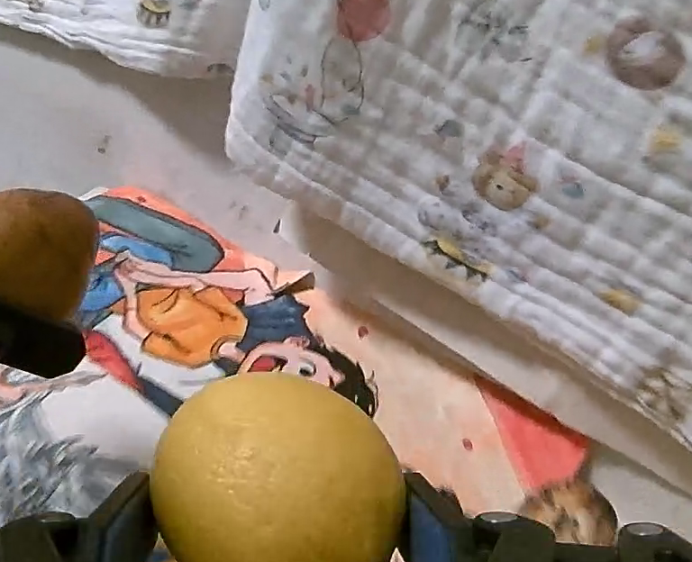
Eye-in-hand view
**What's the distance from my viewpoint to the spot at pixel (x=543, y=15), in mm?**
283 mm.

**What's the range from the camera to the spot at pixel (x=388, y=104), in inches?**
12.5 in.

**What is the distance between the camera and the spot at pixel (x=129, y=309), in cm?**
37.5 cm.

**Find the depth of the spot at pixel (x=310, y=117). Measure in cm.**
32.0 cm.

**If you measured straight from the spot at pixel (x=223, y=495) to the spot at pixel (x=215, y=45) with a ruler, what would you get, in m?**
0.335 m.

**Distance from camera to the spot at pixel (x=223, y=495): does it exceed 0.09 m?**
Yep.

